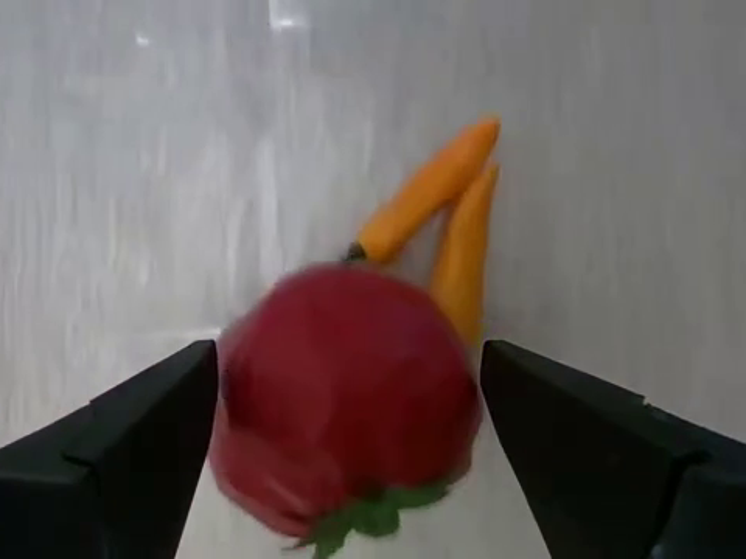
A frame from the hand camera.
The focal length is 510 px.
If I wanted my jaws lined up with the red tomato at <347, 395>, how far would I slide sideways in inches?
Left 0.1 inches
